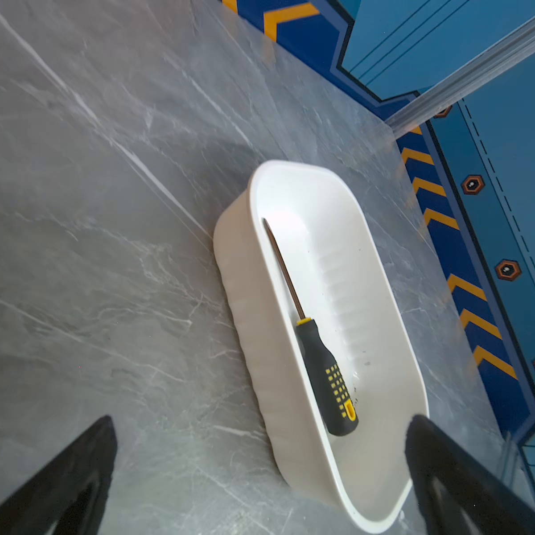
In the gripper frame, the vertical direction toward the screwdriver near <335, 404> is down.
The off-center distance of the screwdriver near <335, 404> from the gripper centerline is 5.9 cm to the right.
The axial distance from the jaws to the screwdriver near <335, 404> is 11.0 cm.
